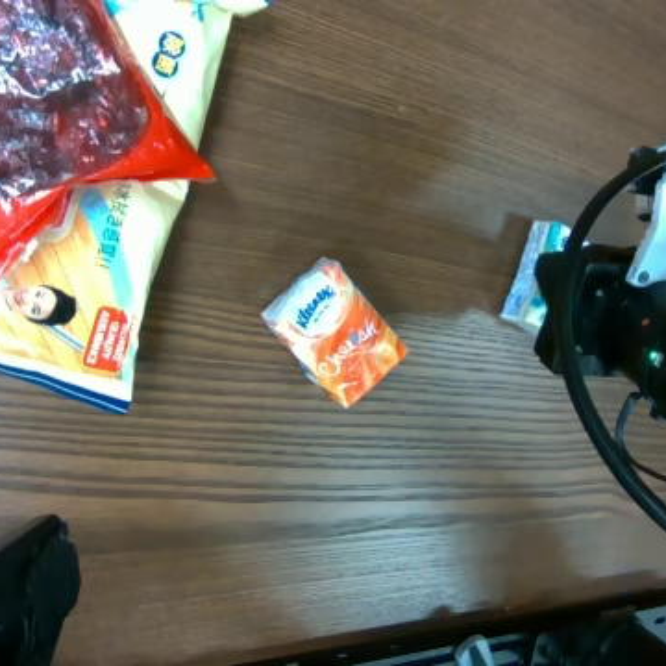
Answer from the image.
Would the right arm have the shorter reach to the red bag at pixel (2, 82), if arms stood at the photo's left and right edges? no
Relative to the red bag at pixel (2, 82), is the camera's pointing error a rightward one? yes
